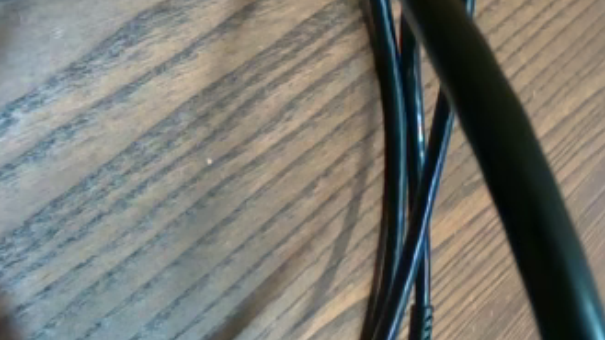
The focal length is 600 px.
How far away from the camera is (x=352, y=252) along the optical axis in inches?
6.30

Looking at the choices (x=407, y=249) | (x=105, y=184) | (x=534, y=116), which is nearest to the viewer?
(x=105, y=184)

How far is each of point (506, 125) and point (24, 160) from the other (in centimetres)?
7.7

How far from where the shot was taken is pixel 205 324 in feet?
0.431

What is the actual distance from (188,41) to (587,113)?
0.664ft

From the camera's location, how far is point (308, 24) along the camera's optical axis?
13.1cm

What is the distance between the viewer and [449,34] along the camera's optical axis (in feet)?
0.186

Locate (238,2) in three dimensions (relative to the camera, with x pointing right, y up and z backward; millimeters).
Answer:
(-12, 32, -118)

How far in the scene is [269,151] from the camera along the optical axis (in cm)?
13.2

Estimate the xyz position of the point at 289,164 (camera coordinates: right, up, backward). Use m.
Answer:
(-0.002, 0.001, -0.137)

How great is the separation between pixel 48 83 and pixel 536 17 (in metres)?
0.161

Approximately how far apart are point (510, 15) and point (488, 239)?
3.17 inches

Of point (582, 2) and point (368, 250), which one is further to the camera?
point (582, 2)

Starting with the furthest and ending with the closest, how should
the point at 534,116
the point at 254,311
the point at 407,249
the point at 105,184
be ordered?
1. the point at 534,116
2. the point at 407,249
3. the point at 254,311
4. the point at 105,184

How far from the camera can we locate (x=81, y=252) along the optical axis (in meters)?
0.109

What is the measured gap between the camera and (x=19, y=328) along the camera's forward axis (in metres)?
0.104

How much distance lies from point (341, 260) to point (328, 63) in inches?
2.06

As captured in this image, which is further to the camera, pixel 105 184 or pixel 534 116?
pixel 534 116

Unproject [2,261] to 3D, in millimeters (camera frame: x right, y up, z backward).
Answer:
(-47, -15, -100)

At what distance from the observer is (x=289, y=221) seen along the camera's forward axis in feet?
0.464

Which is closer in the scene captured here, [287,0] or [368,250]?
[287,0]

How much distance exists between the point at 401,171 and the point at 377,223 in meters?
0.016

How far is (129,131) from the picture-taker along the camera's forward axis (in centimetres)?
10.9
